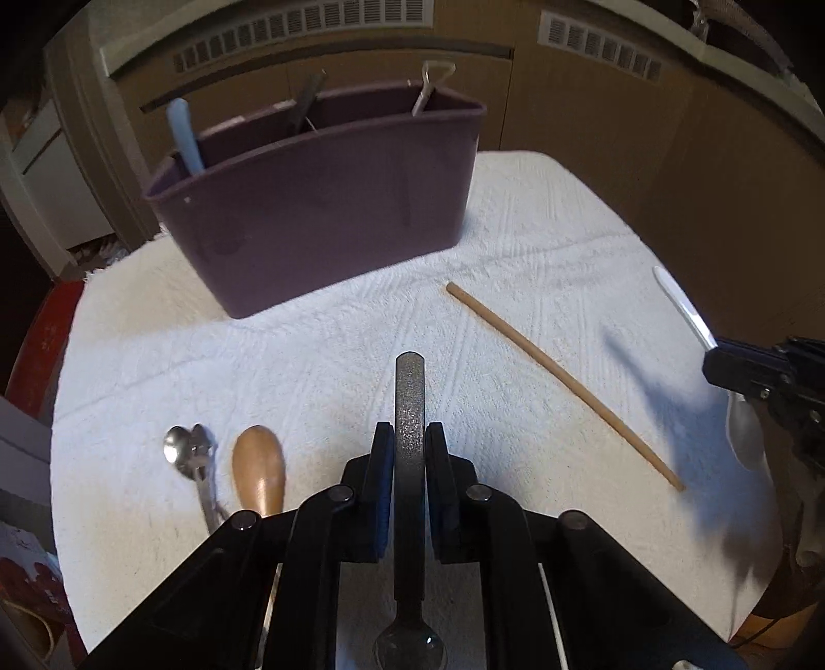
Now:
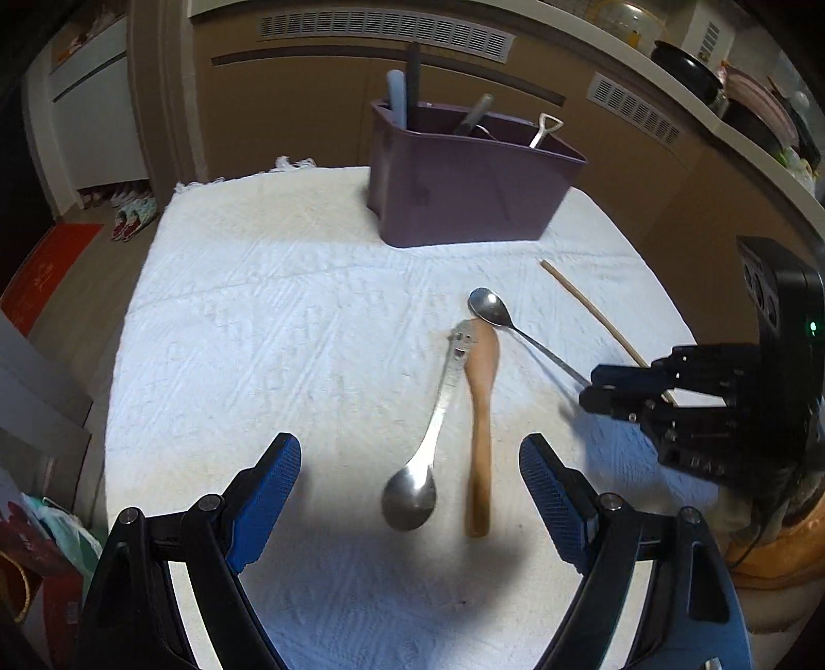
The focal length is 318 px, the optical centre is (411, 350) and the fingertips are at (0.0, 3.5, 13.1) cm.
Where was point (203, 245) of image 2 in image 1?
[91, 349]
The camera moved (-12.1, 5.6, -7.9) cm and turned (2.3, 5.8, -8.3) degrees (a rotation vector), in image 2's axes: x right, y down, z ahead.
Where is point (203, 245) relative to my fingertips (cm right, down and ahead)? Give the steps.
Same point in image 1: (91, 349)
Lens distortion: too large to triangulate
Depth ≈ 22.6 cm
Right of the camera ≈ -18.3 cm
Down from the camera ≈ -9.3 cm
From the fingertips = (right, down, depth) - fingertips = (-18.3, -9.3, 22.6) - (0.0, 3.5, 13.1) = (-18.3, -12.8, 9.5) cm
Would the fingertips close on that exact spot? no
